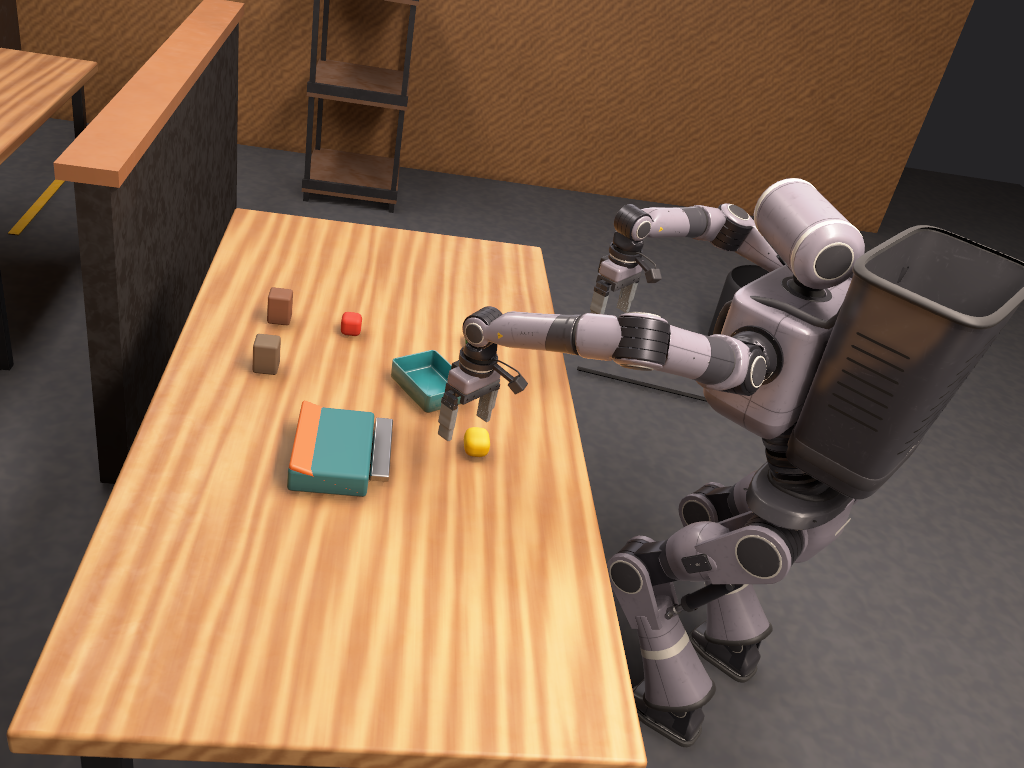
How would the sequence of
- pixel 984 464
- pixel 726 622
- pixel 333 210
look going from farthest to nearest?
pixel 333 210
pixel 984 464
pixel 726 622

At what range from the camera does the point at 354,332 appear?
6.879 feet

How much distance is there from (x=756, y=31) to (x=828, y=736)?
3.57 m

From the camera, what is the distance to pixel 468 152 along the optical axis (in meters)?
4.96

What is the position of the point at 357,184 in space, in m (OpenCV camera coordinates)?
(-0.741, -0.957, 4.512)

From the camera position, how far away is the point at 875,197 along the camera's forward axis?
525.6cm

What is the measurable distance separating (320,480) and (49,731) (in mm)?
577

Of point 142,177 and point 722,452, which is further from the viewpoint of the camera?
point 722,452

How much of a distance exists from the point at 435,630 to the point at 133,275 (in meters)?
1.48

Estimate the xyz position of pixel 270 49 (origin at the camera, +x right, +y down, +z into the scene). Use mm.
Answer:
(-1181, -1636, 4598)

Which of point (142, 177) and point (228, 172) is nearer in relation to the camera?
point (142, 177)

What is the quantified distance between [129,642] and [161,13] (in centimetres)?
395.6

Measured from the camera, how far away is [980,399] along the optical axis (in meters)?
3.94

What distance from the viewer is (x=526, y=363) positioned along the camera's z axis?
214.1 cm

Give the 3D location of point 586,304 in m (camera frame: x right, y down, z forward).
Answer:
(0.320, -0.341, 4.038)

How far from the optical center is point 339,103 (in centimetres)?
476.8

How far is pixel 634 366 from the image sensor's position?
1.48 m

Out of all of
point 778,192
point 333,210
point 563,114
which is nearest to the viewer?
point 778,192

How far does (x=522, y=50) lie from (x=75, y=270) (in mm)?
2383

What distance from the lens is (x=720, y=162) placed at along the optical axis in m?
5.08

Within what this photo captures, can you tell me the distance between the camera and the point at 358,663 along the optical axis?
4.504 feet

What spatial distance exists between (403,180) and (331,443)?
3338 mm

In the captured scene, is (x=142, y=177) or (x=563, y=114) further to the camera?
(x=563, y=114)
